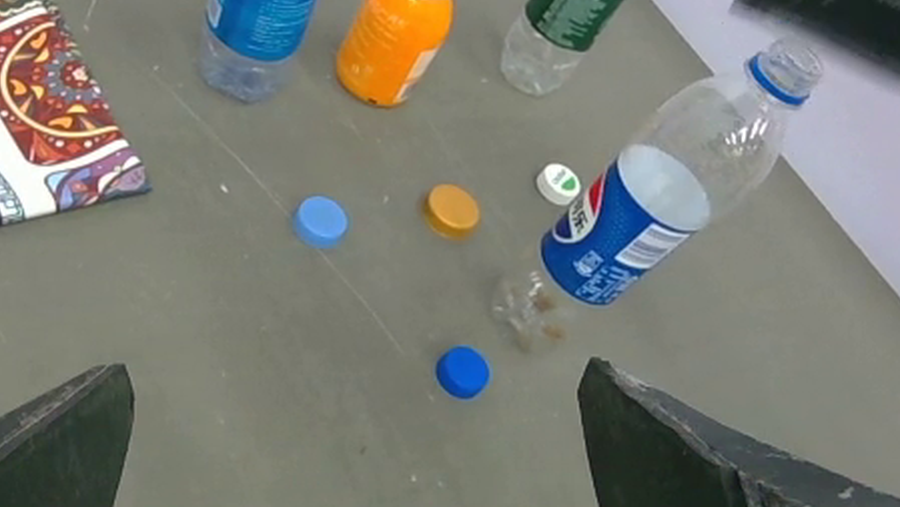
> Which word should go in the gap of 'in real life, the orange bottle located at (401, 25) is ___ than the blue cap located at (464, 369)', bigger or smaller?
bigger
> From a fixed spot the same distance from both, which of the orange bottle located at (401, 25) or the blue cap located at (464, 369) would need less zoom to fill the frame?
the orange bottle
